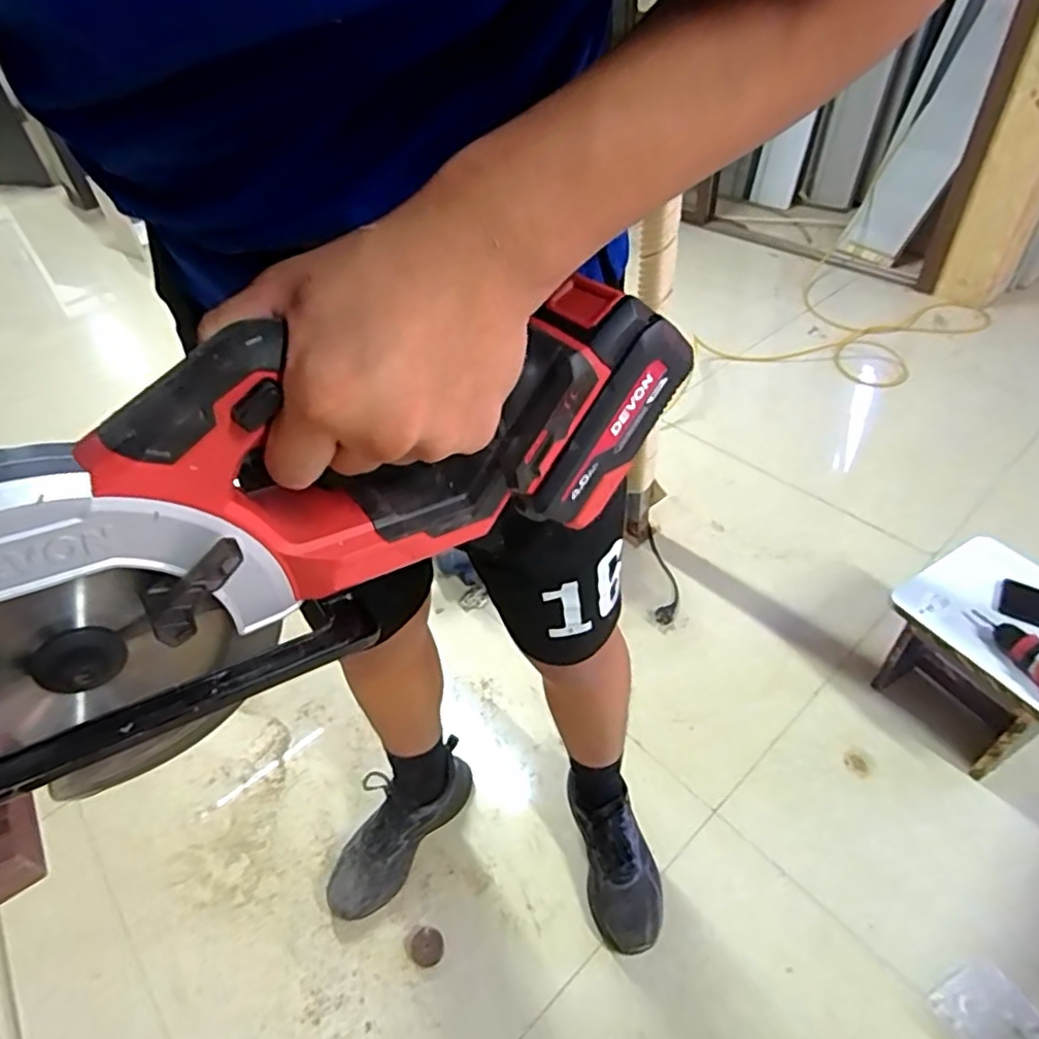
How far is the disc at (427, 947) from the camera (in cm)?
97.8
